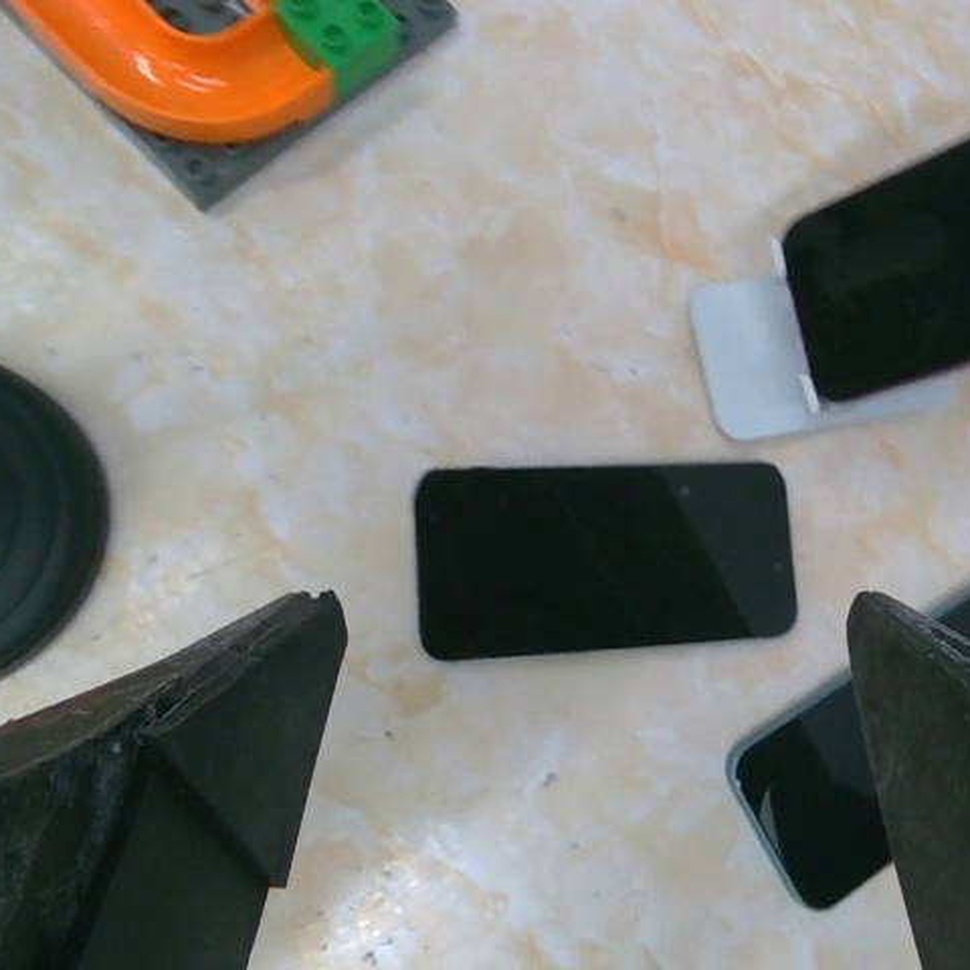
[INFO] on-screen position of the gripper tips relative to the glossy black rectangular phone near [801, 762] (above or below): Above.
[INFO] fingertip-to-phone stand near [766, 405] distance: 22.4 centimeters.
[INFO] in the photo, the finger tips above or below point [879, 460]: Below.
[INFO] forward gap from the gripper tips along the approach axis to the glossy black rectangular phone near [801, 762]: 5.8 centimeters.
